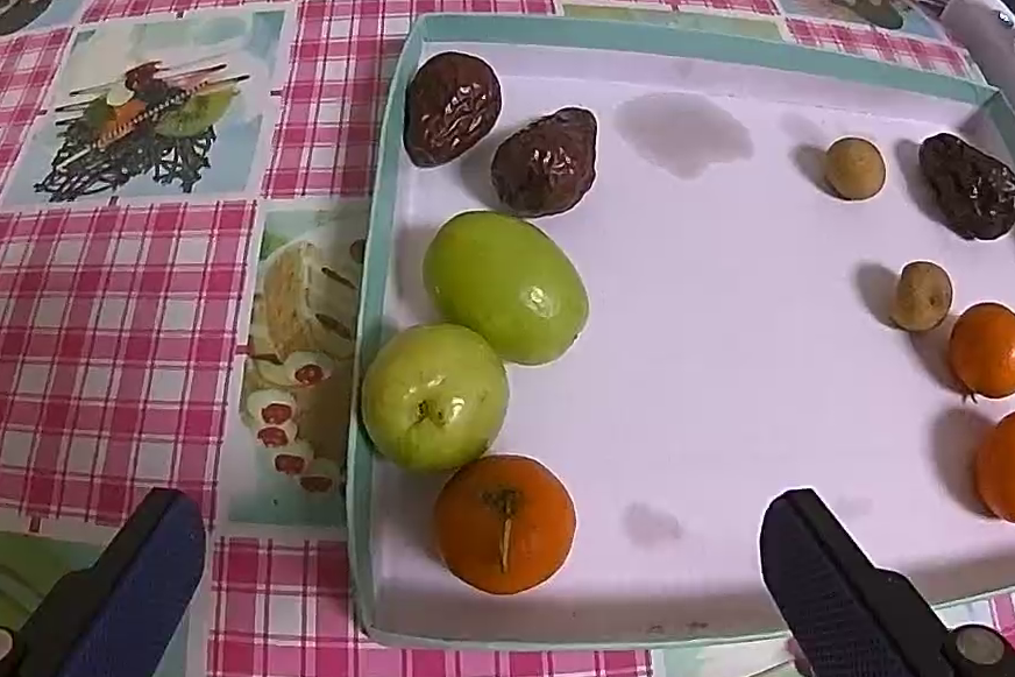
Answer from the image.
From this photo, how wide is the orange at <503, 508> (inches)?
roughly 1.3 inches
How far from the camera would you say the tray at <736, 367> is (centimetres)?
Depth: 21.5 centimetres.
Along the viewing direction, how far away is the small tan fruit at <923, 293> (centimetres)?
Somewhere near 21.1 centimetres.
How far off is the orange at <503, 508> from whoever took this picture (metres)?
It's about 0.160 metres away.
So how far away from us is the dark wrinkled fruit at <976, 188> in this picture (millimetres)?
Estimated at 234 millimetres.
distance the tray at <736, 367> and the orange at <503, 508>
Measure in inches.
About 3.8 inches.
